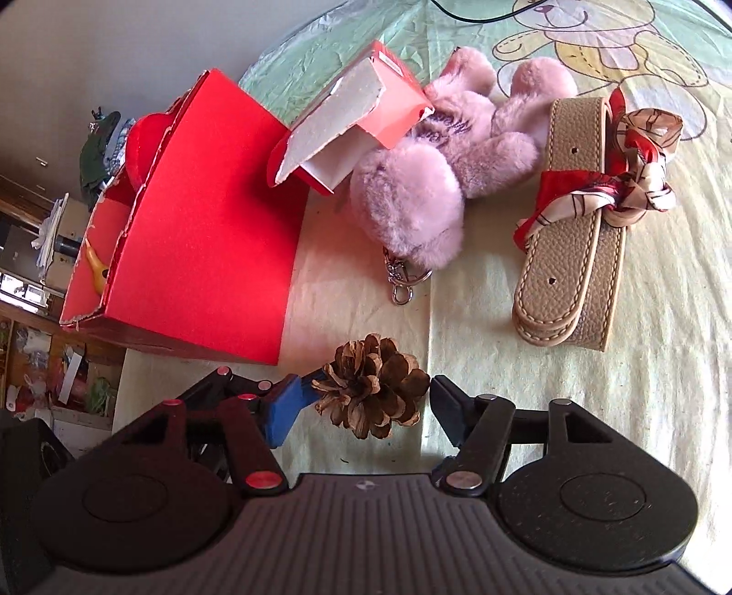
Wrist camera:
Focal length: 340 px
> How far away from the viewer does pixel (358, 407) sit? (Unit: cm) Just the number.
13.2
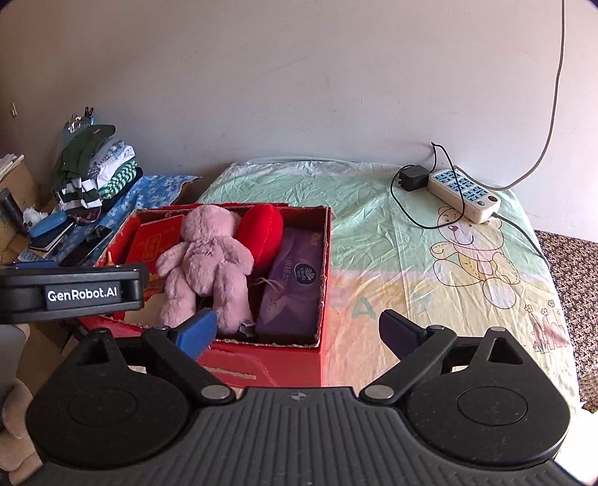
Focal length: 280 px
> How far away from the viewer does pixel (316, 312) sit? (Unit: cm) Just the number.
26.0
